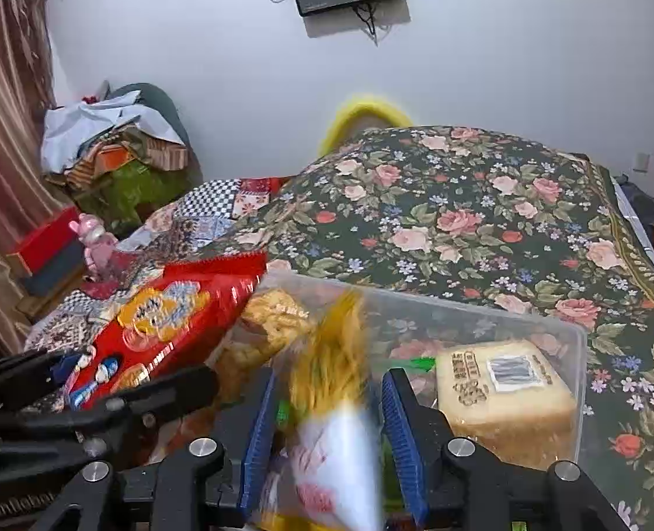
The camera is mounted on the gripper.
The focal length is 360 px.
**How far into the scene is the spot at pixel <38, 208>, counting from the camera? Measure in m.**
1.341 m from the camera.

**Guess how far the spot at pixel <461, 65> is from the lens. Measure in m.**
Roughly 1.180 m.

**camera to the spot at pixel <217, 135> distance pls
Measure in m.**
1.622 m or so.

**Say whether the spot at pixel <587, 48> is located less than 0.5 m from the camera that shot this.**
No.

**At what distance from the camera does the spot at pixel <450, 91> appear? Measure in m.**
1.259 m, roughly.

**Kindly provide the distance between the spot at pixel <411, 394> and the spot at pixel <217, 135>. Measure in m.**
They're about 1.756 m apart.

